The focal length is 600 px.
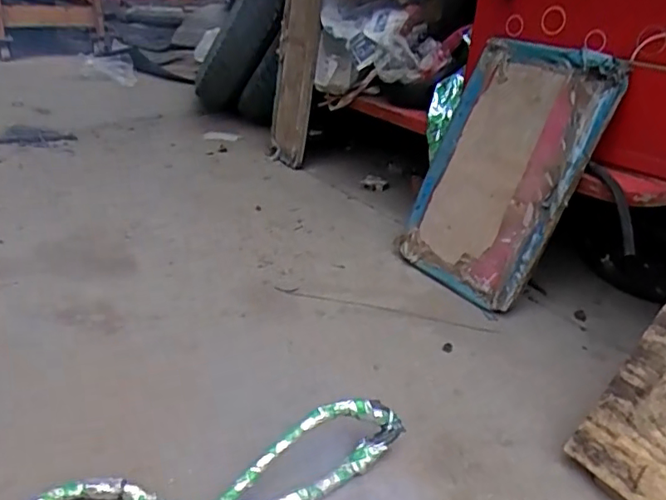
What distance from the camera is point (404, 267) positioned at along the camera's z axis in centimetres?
111.3

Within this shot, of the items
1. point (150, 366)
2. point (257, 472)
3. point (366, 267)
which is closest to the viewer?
point (257, 472)

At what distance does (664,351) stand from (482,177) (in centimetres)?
44.7

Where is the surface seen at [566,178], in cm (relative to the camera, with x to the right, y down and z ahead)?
(37.3, -11.3, 95.3)

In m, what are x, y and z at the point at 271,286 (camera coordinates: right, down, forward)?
(-0.107, 0.064, 1.033)

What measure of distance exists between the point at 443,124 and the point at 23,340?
0.820 metres

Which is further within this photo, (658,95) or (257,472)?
(658,95)

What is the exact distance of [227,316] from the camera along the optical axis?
935mm

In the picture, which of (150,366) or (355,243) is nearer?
(150,366)

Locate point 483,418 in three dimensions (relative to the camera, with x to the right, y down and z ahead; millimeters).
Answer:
(203, 226, 802)

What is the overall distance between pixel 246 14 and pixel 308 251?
2.940 feet

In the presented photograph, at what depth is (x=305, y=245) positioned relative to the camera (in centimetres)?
118.9

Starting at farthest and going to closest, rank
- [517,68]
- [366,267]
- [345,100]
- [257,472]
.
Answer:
1. [345,100]
2. [366,267]
3. [517,68]
4. [257,472]

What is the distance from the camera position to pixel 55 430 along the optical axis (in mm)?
740

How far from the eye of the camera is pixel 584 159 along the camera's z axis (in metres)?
0.941

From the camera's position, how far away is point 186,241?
3.790ft

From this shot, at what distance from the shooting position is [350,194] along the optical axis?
4.651 feet

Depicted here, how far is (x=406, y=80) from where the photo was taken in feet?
4.108

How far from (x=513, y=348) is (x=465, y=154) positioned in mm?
349

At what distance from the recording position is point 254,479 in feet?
2.133

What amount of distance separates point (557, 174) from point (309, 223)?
0.531 metres

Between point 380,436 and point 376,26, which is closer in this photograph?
point 380,436

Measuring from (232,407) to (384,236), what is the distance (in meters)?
0.521
